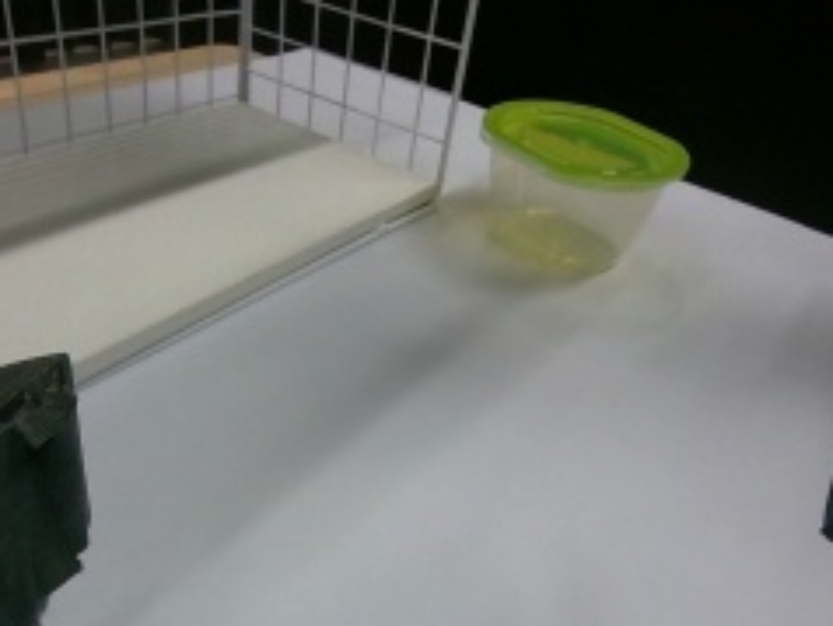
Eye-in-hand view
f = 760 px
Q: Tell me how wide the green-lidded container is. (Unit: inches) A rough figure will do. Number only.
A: 3
